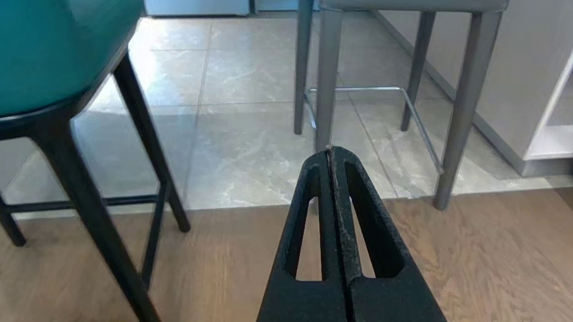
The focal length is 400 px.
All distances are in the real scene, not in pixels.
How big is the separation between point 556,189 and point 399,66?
95.2 cm

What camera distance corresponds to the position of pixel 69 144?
48.5 centimetres

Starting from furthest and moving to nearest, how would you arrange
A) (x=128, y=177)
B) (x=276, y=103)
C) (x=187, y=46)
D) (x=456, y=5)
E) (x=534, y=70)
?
(x=187, y=46), (x=276, y=103), (x=128, y=177), (x=534, y=70), (x=456, y=5)

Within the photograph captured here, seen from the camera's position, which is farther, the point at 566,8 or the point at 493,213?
the point at 493,213

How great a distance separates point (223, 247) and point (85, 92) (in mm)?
607

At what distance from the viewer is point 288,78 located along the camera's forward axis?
5.877ft

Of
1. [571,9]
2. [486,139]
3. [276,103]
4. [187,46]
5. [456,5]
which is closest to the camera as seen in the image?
[456,5]

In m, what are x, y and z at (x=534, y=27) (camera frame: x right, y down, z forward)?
(0.677, -0.365, 1.057)

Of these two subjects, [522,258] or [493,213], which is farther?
[493,213]

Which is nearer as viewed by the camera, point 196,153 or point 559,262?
point 559,262

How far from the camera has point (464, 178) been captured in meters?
1.213

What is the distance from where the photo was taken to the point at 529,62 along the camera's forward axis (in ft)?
3.534

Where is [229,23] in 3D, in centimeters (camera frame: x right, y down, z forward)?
(-33.7, -81.8, 237.3)

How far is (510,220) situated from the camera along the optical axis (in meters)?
1.066

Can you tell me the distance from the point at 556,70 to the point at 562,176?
420 millimetres

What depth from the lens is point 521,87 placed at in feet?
3.658

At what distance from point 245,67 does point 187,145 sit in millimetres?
672

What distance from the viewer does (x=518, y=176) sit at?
122.0cm

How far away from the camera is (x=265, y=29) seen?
2.303 meters

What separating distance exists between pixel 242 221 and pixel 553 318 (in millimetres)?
764

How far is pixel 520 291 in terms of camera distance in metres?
0.880

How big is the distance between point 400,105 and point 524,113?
54.0 cm

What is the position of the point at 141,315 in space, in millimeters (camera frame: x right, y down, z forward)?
(-239, 255, 641)
